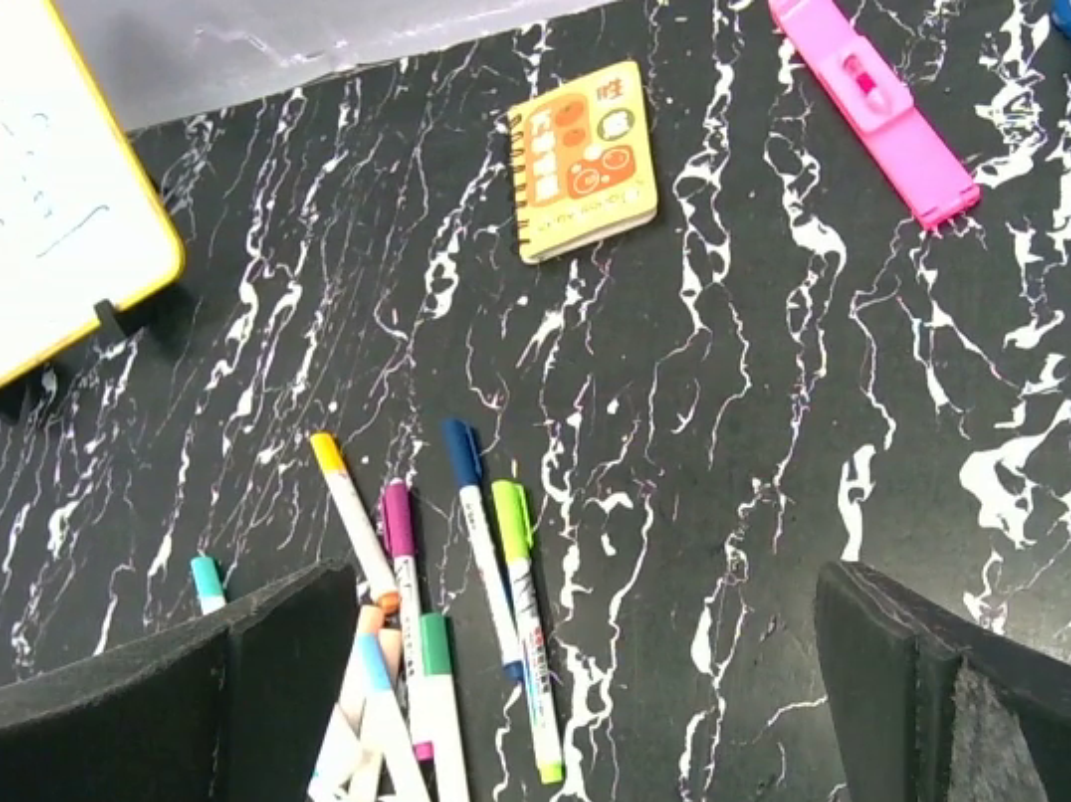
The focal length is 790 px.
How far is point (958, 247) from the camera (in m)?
0.33
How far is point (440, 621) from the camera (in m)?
0.38
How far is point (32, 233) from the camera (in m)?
0.55
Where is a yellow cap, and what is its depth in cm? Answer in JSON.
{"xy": [508, 496], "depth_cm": 37.8}
